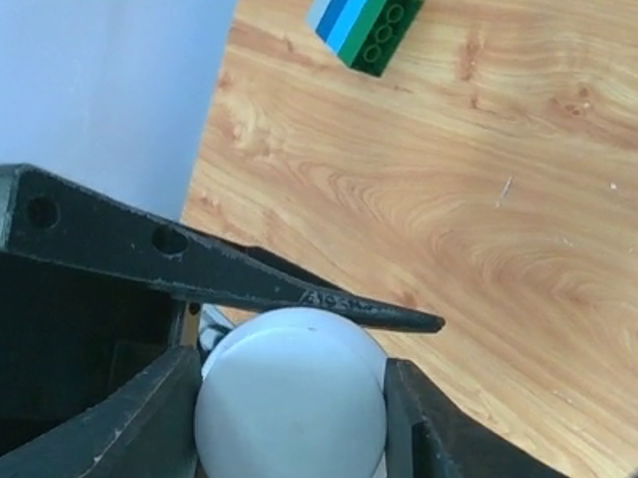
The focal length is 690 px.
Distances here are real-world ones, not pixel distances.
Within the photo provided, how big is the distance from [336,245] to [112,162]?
0.326m

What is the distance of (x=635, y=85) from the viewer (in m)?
0.373

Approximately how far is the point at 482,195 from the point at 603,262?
95mm

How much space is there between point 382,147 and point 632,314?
0.225 metres

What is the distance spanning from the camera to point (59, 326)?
0.180 meters

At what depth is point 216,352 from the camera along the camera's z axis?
0.466 feet

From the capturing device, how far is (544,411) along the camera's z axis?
15.44 inches

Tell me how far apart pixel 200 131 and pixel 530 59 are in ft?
1.498

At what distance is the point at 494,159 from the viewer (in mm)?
438

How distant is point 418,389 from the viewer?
0.116 metres

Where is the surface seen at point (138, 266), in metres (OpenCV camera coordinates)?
(-0.046, 0.007, 0.174)

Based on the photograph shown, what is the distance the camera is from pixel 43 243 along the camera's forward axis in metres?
0.161

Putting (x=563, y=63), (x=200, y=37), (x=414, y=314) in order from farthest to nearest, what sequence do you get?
(x=200, y=37) → (x=563, y=63) → (x=414, y=314)

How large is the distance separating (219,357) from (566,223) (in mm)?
306

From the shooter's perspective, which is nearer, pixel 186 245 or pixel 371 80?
pixel 186 245

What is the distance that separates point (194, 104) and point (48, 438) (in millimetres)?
714

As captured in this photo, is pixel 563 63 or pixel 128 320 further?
pixel 563 63

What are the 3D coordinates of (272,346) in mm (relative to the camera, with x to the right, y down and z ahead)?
(-9, 21, 136)

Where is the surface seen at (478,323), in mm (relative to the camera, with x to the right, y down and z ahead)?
(102, 54, 435)

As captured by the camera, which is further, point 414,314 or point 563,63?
point 563,63

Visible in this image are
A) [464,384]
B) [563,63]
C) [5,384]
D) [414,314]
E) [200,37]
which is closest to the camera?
[5,384]

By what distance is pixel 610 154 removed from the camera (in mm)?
379

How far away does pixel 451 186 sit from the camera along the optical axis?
46.4cm
